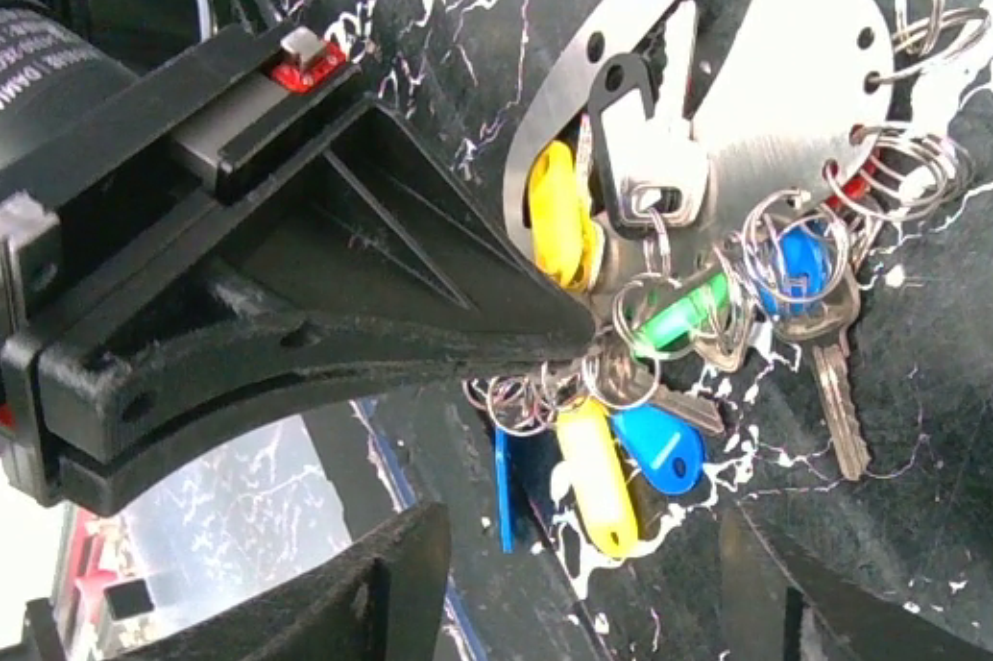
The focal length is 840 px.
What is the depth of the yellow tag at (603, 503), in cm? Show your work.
True size ≈ 4.6 cm
Edge pixels: (576, 408), (619, 557)
Size in pixels = √((619 − 576)² + (557 − 408)²) = 155 px
Depth = focal length × true size ÷ size in pixels = 840 × 4.6 ÷ 155 = 24.9 cm
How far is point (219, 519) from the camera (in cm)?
51.1
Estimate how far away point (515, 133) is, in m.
0.252
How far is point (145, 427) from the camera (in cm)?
15.0
